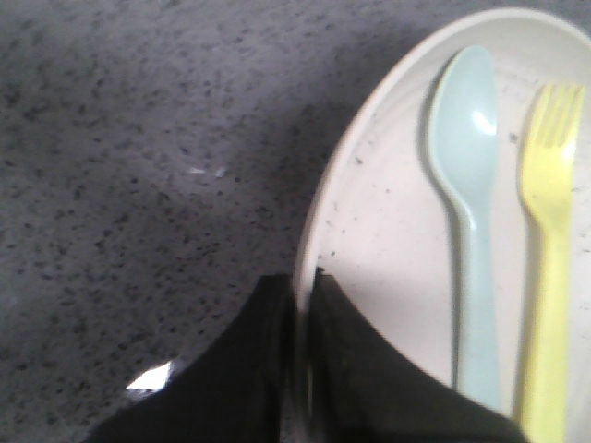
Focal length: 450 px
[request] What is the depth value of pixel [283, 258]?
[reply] About 0.165 meters
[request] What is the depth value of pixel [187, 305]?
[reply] About 0.149 meters
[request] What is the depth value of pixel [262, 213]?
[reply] About 0.163 meters
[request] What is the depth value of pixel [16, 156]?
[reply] About 0.129 meters
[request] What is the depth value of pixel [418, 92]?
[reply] About 0.155 meters
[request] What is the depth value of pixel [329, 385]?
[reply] About 0.076 meters
